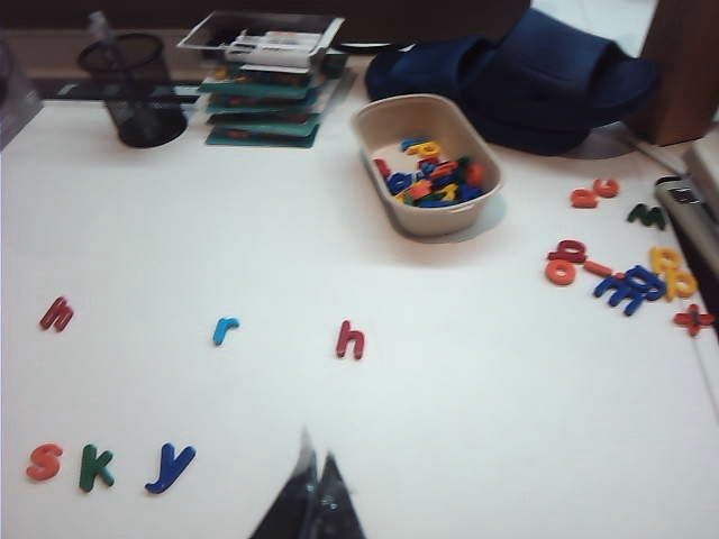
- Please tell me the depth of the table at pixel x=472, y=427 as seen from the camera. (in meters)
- 0.348 meters.
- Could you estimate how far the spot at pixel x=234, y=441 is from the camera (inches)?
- It's about 13.8 inches away.
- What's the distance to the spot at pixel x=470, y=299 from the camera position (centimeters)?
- 42.3 centimeters.
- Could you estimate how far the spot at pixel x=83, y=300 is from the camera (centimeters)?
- I'd say 44.7 centimeters.
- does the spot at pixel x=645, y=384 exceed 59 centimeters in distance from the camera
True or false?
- false
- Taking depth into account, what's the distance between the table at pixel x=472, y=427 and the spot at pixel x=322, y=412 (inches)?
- Around 4.1 inches, point to point.
